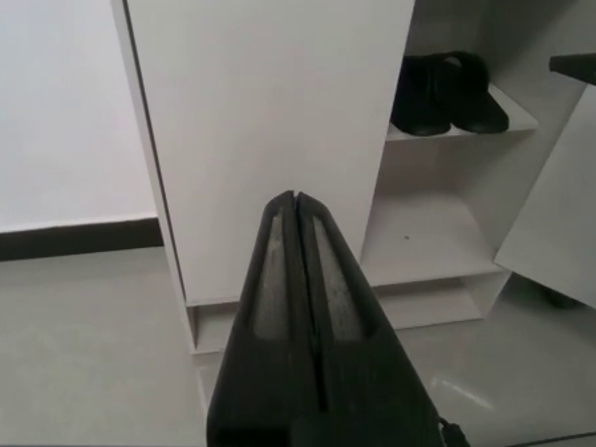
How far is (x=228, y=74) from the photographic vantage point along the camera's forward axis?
338 mm

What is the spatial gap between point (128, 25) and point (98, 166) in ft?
1.250

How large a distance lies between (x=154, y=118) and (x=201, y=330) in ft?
1.192

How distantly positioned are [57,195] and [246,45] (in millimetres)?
468

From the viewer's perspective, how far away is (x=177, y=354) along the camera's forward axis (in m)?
0.614

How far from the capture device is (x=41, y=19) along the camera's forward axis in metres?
0.491

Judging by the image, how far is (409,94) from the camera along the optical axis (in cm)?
52.4

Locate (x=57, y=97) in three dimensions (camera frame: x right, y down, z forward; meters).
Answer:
(-0.321, -0.169, 0.551)

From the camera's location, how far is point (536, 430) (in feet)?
1.944

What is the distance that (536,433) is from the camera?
23.21 inches

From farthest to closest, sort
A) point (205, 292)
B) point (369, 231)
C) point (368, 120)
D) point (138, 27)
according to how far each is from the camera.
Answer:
1. point (369, 231)
2. point (205, 292)
3. point (368, 120)
4. point (138, 27)

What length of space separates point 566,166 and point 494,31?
21.7 centimetres

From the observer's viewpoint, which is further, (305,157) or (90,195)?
(90,195)

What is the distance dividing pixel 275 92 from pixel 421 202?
1.276 ft

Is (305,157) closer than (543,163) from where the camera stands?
Yes

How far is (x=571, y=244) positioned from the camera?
531mm

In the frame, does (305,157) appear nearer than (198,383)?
Yes

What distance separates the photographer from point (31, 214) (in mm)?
651

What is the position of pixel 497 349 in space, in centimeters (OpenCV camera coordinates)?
(29.4, 18.8, 67.0)

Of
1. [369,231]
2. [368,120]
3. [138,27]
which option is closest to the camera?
[138,27]

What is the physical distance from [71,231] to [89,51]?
0.299m

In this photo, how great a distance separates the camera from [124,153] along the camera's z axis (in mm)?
621

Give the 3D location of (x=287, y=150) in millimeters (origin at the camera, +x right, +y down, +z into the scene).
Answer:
(-11, -67, 400)
